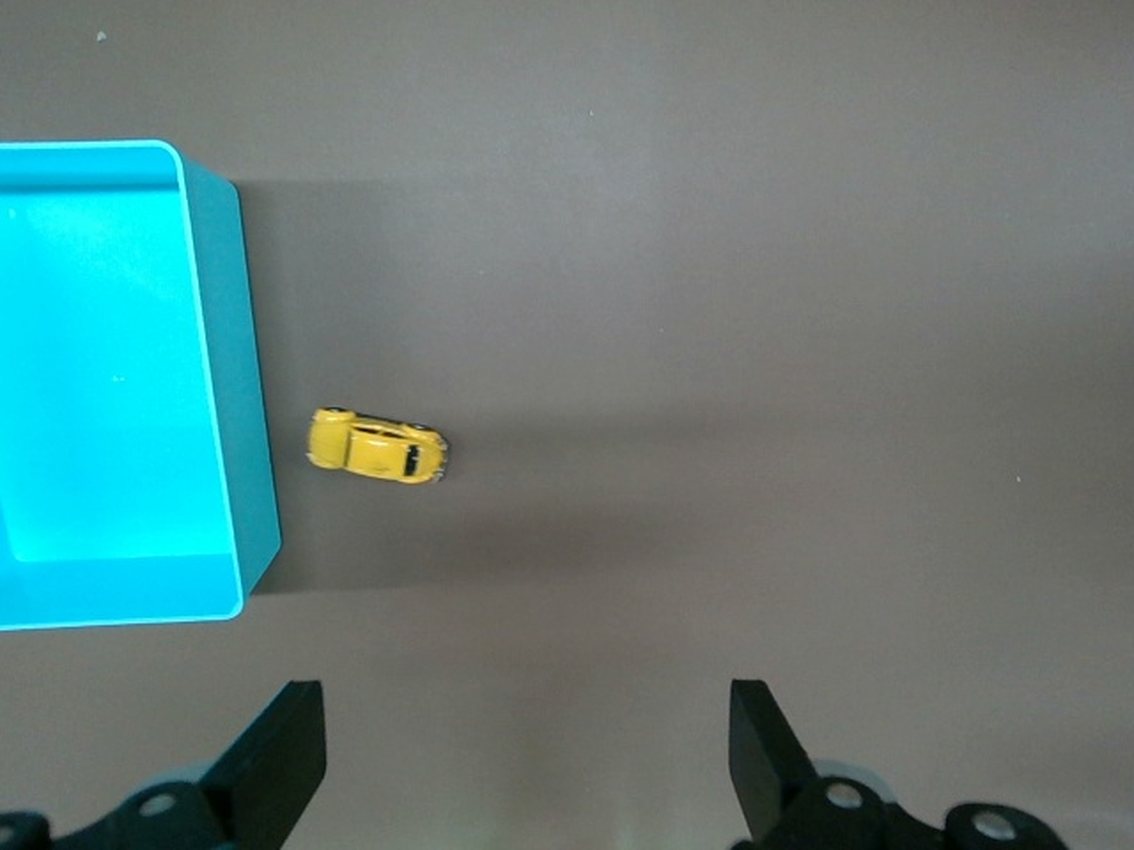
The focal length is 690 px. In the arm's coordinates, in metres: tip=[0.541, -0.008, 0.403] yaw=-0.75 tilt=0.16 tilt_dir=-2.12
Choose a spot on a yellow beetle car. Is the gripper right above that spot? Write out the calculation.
Yellow beetle car: at (408, 452)
Where the gripper would land: (543, 387)
Offset right in the picture ≈ -0.106 m
Offset up in the picture ≈ -0.044 m
Picture right, in the arm's axes = (cos(yaw), sin(yaw)) = (cos(-0.75), sin(-0.75)) = (0.732, -0.682)
Picture up, in the arm's axes = (-sin(yaw), cos(yaw)) = (0.682, 0.732)
Move = offset right × picture right + offset up × picture up = -0.106 × (0.732, -0.682) + (-0.044) × (0.682, 0.732) = (-0.108, 0.040) m
New position = tip + move = (0.541, -0.008) + (-0.108, 0.040) = (0.433, 0.032) m
Distance to move = √((-0.108)² + 0.040²) = 0.115 m
Lined up (within 0.02 m)? 0.115 ≥ 0.02, so no
